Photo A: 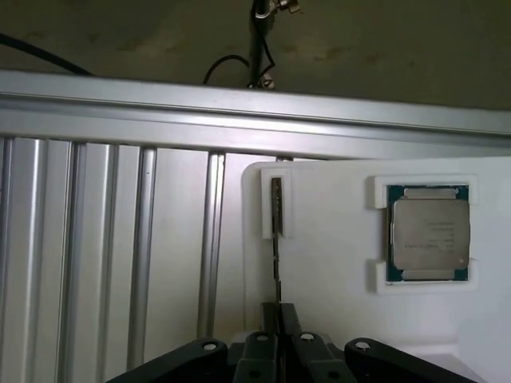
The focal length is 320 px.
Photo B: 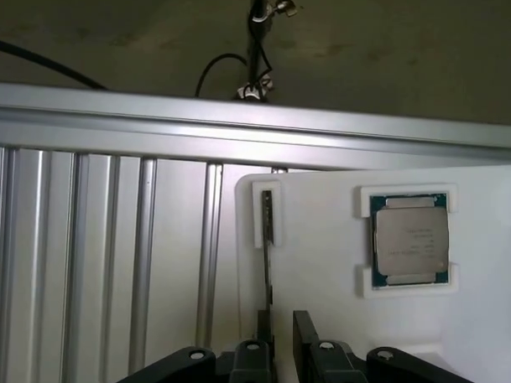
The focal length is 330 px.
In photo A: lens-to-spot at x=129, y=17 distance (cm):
102.6
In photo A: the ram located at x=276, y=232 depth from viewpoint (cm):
15.3
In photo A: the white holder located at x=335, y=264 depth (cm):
17.6
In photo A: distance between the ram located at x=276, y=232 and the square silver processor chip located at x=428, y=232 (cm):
8.2
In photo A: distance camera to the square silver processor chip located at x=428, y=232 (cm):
16.4
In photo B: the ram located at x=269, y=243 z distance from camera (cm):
17.6
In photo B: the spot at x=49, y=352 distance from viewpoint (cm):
19.6
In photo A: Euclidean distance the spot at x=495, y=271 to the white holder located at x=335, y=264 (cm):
9.4
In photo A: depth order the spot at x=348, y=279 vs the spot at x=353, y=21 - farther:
spot at x=353, y=21
